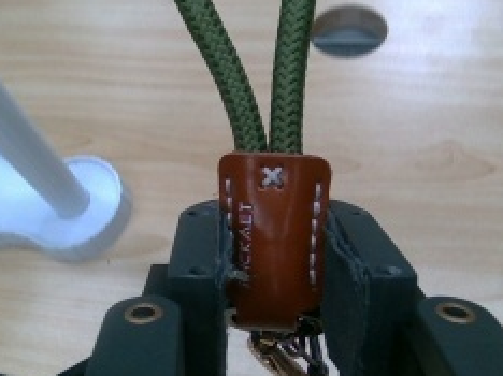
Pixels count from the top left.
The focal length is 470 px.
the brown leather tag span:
3 cm
